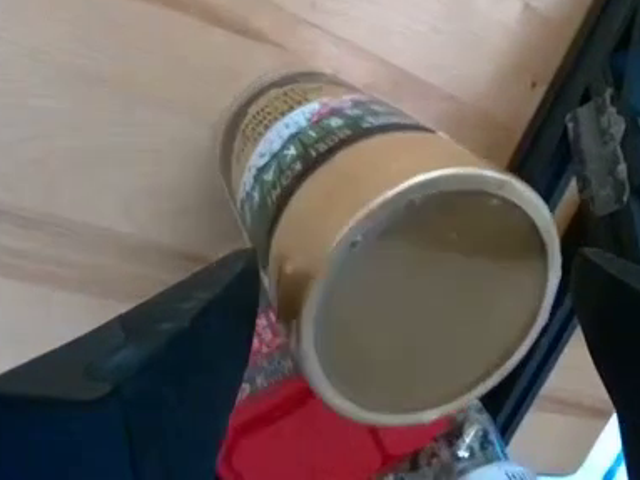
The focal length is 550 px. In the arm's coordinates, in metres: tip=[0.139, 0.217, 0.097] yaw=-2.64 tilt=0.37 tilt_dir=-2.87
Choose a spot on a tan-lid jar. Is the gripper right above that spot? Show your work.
Tan-lid jar: at (393, 271)
Spot straight below the gripper: (422, 264)
Error right in the picture ≈ -0.006 m
Error up in the picture ≈ 0.000 m
Picture right, in the arm's axes = (cos(yaw), sin(yaw)) = (cos(-2.64), sin(-2.64)) = (-0.877, -0.481)
Picture up, in the arm's axes = (-sin(yaw), cos(yaw)) = (0.481, -0.877)
Move = error right * picture right + error up * picture up = -0.006 * (-0.877, -0.481) + 0.000 * (0.481, -0.877) = (0.005, 0.003) m
Goal = tip + move = (0.139, 0.217) + (0.005, 0.003) = (0.144, 0.220) m
Length of the move = sqrt(0.005^2 + 0.003^2) = 0.006 m
Lined up (within 0.02 m)? 0.006 < 0.02, so yes
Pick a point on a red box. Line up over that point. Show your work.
Red box: at (301, 439)
Spot straight below the gripper: (422, 264)
Error right in the picture ≈ -0.024 m
Error up in the picture ≈ -0.062 m
Picture right, in the arm's axes = (cos(yaw), sin(yaw)) = (cos(-2.64), sin(-2.64)) = (-0.877, -0.481)
Picture up, in the arm's axes = (-sin(yaw), cos(yaw)) = (0.481, -0.877)
Move = error right * picture right + error up * picture up = -0.024 * (-0.877, -0.481) + (-0.062) * (0.481, -0.877) = (-0.009, 0.066) m
Goal = tip + move = (0.139, 0.217) + (-0.009, 0.066) = (0.130, 0.283) m
Length of the move = sqrt((-0.009)^2 + 0.066^2) = 0.067 m
Lined up before the move (within 0.02 m)? 0.067 >= 0.02, so no
